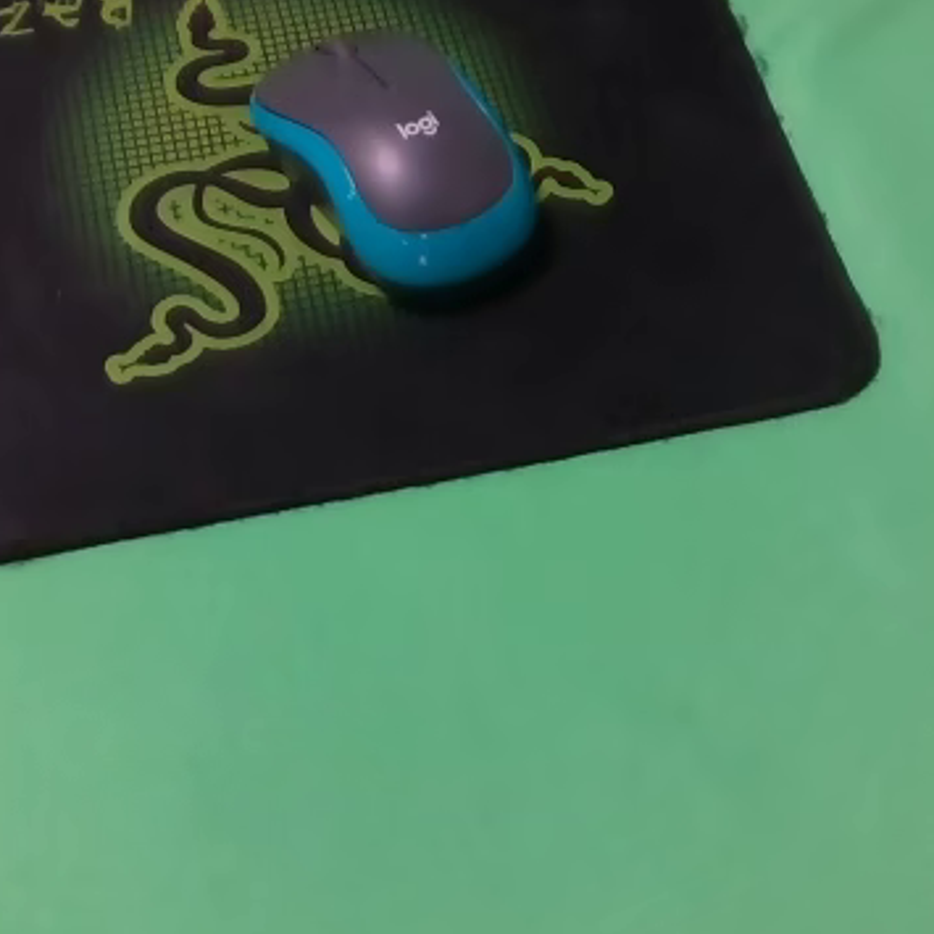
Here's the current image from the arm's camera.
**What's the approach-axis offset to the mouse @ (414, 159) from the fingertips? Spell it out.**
thirty-one centimetres

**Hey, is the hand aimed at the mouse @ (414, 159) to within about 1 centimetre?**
no

